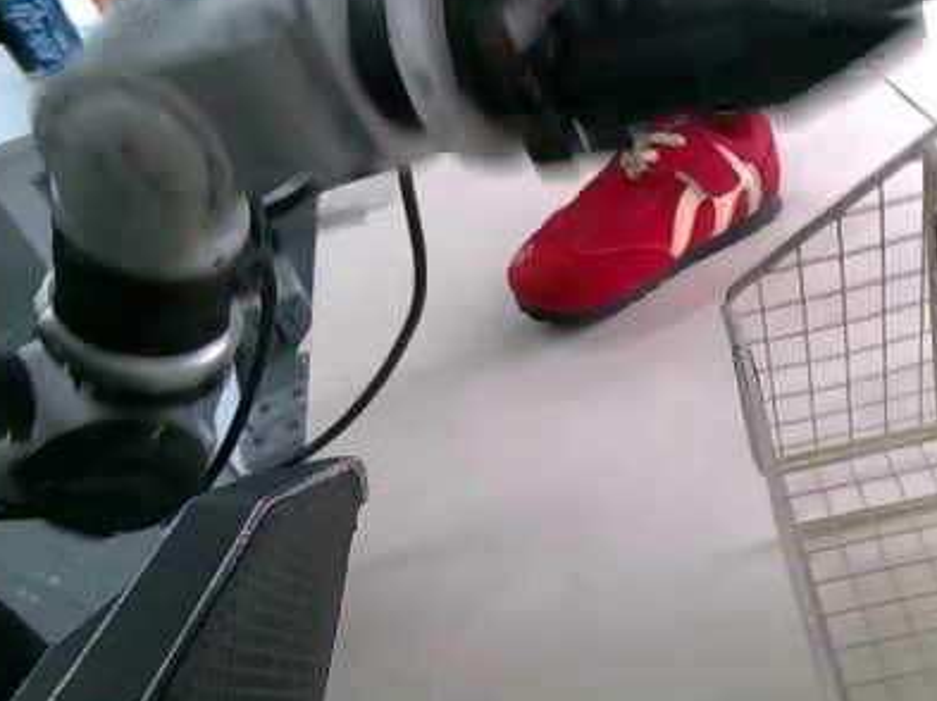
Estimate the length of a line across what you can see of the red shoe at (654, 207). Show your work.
Actual size ≈ 16.2 cm
Edges: (514, 290), (773, 138)
Size in pixels = √((773 - 514)² + (290 - 138)²) = 300 px
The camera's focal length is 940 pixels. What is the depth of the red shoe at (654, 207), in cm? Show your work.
Distance from the camera = focal length × actual size / size in pixels = 940 × 16.2 / 300 = 50.8 cm
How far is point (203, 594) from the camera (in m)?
0.067
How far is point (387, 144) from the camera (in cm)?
25.9
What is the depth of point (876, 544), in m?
0.349
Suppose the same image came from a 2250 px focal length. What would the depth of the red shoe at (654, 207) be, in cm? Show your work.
Distance from the camera = focal length × actual size / size in pixels = 2250 × 16.2 / 300 = 121.5 cm
